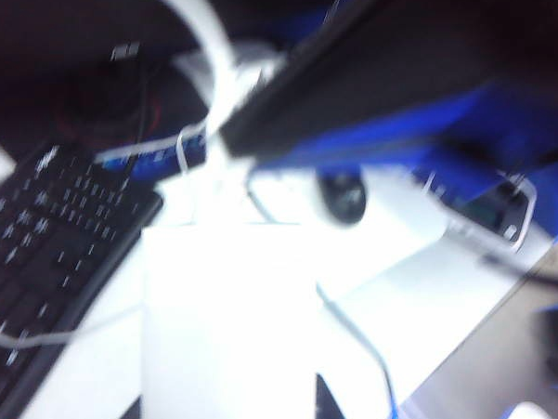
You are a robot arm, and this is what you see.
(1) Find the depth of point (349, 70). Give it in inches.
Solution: About 3.9 in.
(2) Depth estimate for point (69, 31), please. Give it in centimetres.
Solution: About 37.6 cm.
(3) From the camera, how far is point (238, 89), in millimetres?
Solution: About 603 mm.
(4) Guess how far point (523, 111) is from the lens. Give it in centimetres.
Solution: About 9.2 cm.
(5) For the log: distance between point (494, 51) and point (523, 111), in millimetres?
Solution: About 15 mm.
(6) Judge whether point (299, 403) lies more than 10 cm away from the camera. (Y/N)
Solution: N.
